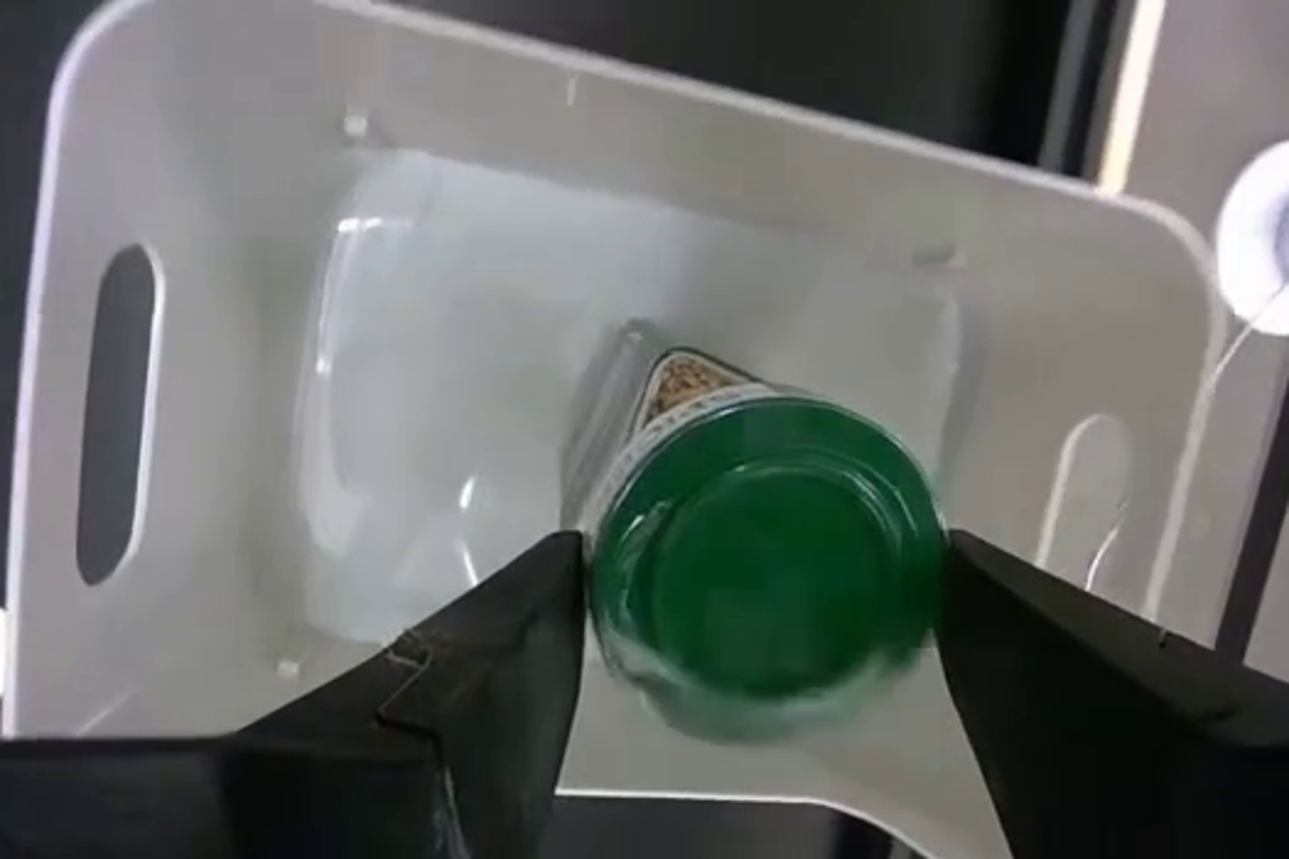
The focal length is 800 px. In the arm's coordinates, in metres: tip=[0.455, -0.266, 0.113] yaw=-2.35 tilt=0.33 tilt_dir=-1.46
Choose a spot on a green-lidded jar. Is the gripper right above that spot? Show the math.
Green-lidded jar: at (762, 526)
Spot straight below the gripper: (778, 568)
Offset right in the image ≈ -0.004 m
Offset up in the image ≈ 0.009 m
Image right, in the arm's axes = (cos(yaw), sin(yaw)) = (cos(-2.35), sin(-2.35)) = (-0.703, -0.711)
Image up, in the arm's axes = (-sin(yaw), cos(yaw)) = (0.711, -0.703)
Move = offset right × image right + offset up × image up = -0.004 × (-0.703, -0.711) + 0.009 × (0.711, -0.703) = (0.009, -0.003) m
Goal = tip + move = (0.455, -0.266) + (0.009, -0.003) = (0.464, -0.269) m
Distance to move = √(0.009² + (-0.003)²) = 0.009 m
Lined up (within 0.02 m)? 0.009 < 0.02, so yes
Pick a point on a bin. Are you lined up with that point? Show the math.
Bin: at (413, 192)
Spot straight below the gripper: (778, 568)
Offset right in the image ≈ -0.058 m
Offset up in the image ≈ 0.068 m
Image right, in the arm's axes = (cos(yaw), sin(yaw)) = (cos(-2.35), sin(-2.35)) = (-0.703, -0.711)
Image up, in the arm's axes = (-sin(yaw), cos(yaw)) = (0.711, -0.703)
Move = offset right × image right + offset up × image up = -0.058 × (-0.703, -0.711) + 0.068 × (0.711, -0.703) = (0.089, -0.007) m
Goal = tip + move = (0.455, -0.266) + (0.089, -0.007) = (0.544, -0.273) m
Distance to move = √(0.089² + (-0.007)²) = 0.089 m
Lined up (within 0.02 m)? 0.089 ≥ 0.02, so no
